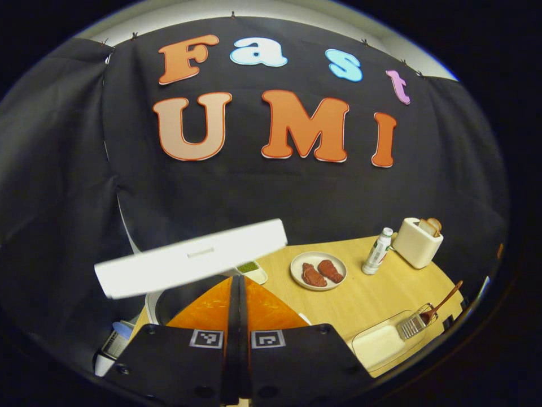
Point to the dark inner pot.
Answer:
[184,291]

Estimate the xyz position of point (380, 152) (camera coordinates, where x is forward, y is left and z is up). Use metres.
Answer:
(0.721, -0.537, 0.268)

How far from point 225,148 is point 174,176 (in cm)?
26.2

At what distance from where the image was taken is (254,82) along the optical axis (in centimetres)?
55.1

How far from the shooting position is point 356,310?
39.8cm

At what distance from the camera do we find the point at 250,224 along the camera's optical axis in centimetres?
80.0

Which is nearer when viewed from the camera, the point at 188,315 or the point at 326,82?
the point at 188,315

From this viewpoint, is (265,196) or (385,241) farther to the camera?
(265,196)

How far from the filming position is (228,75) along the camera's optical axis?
52.3 cm

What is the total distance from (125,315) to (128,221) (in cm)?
62.6

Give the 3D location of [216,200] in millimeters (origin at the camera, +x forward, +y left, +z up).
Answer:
(741, 231, 12)

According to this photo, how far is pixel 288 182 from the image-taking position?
73.5cm

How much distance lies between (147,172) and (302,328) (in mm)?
865

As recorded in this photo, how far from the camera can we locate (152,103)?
52.5cm

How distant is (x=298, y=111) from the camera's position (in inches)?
24.18

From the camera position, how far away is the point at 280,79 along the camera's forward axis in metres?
0.554

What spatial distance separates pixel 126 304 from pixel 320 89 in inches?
60.07
